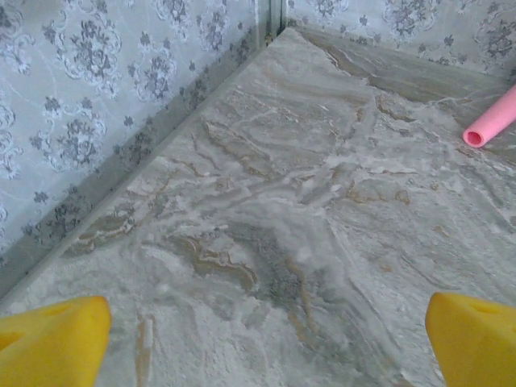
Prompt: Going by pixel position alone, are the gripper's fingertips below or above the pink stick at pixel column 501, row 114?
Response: Below

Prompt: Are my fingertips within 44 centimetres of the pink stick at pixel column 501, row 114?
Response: Yes

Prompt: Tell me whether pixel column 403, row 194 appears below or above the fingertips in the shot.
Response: Above

